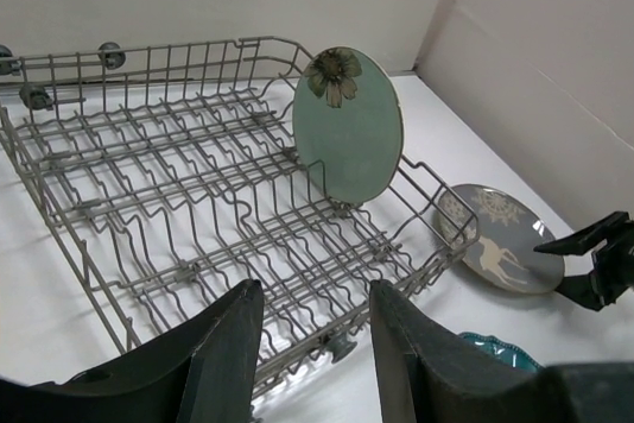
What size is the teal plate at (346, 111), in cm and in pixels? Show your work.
Actual span ≈ 19.2 cm
Edges: (347, 48), (347, 202)
Apparent span = 202 - 48 = 154 px
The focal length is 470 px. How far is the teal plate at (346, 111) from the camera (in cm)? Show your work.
Distance from the camera = focal length × actual span / apparent span = 470 × 19.2 / 154 = 58.6 cm
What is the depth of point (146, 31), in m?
0.650
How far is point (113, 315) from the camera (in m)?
0.447
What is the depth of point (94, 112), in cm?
60.9
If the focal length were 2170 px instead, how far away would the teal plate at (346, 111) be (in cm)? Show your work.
Distance from the camera = focal length × actual span / apparent span = 2170 × 19.2 / 154 = 270.5 cm
